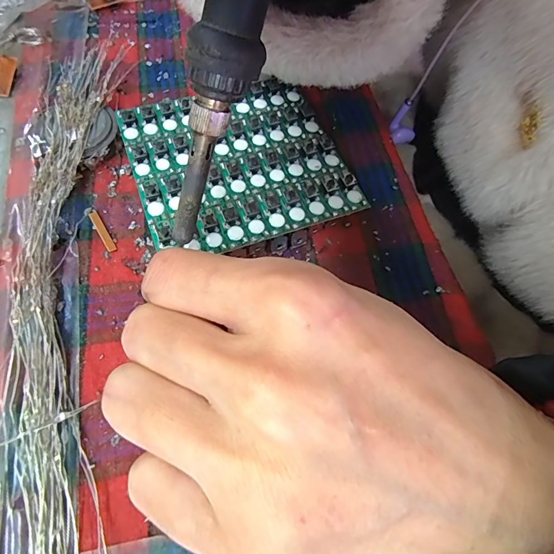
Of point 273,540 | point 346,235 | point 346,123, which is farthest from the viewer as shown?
point 346,123

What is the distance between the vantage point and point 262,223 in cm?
16.3

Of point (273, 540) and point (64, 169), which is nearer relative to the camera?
point (273, 540)

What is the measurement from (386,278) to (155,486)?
0.124 metres

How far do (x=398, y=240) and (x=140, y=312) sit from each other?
0.418 feet

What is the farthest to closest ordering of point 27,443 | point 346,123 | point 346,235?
point 346,123
point 346,235
point 27,443

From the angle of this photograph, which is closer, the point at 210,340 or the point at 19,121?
the point at 210,340

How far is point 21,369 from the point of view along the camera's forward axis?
13.5 centimetres

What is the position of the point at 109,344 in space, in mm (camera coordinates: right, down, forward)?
(-66, 26, 149)

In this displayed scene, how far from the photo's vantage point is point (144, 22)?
0.717 feet

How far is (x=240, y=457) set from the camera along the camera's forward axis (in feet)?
0.260

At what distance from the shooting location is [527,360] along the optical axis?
0.381 feet

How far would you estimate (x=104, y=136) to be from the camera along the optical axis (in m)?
0.171

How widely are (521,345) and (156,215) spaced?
23.2 cm

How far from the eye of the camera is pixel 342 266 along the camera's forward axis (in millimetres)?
176

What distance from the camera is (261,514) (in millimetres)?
77

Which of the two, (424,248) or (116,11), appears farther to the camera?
(116,11)

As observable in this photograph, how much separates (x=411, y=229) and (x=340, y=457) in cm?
13.5

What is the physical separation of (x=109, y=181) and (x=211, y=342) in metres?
0.125

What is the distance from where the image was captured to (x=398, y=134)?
24.8cm

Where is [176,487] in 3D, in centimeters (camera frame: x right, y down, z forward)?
(-2.3, 4.7, 9.0)

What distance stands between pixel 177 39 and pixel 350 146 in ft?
0.417

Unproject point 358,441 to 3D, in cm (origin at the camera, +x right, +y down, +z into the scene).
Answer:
(1.5, 3.0, 7.8)
